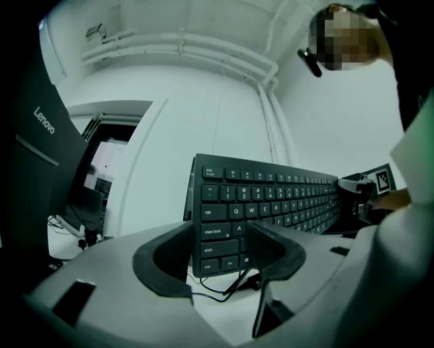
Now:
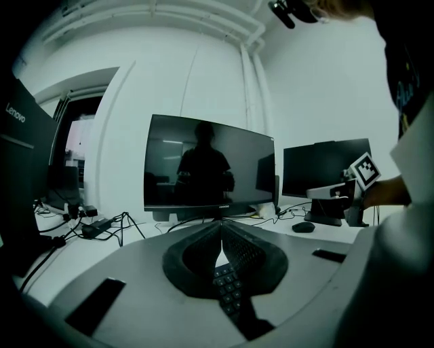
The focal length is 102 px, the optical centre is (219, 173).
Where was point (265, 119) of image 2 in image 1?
[289, 158]
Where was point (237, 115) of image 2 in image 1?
[263, 154]
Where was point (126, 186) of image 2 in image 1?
[152, 221]
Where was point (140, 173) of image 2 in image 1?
[168, 210]
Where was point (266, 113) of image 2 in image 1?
[289, 151]
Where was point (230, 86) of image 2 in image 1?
[254, 127]
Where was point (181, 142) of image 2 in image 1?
hidden
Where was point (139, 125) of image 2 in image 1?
[172, 161]
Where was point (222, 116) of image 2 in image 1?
[250, 156]
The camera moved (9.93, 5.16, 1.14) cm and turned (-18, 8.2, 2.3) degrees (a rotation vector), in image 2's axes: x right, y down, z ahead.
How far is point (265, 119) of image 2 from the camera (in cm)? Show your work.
In image 1: (289, 158)
Lens distortion: too large to triangulate
Depth by eye ≈ 84.0 cm
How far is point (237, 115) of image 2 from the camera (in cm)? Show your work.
In image 1: (263, 154)
Lens distortion: too large to triangulate
Depth by eye ≈ 75.4 cm
